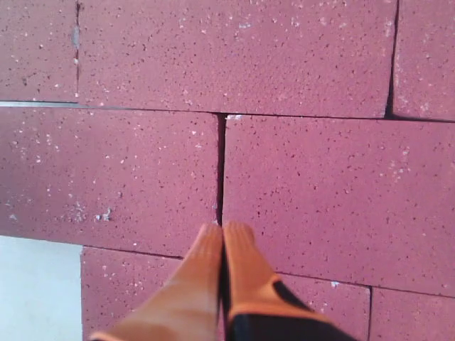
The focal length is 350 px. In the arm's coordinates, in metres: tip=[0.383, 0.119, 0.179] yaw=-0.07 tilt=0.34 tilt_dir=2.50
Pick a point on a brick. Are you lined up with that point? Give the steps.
Brick: at (346, 200)
Spot straight below the gripper: (278, 165)
Gap right in the image ≈ 0.049 m
Gap up in the image ≈ -0.023 m
Image right, in the arm's axes = (cos(yaw), sin(yaw)) = (cos(-0.07), sin(-0.07)) = (0.998, -0.070)
Image up, in the arm's axes = (-sin(yaw), cos(yaw)) = (0.070, 0.998)
Move = gap right * image right + gap up * image up = 0.049 * (0.998, -0.070) + (-0.023) * (0.070, 0.998) = (0.047, -0.026) m
Goal = tip + move = (0.383, 0.119) + (0.047, -0.026) = (0.430, 0.093) m
Length of the move = sqrt(0.047^2 + (-0.026)^2) = 0.054 m
Lined up (within 0.02 m)? 0.054 >= 0.02, so no
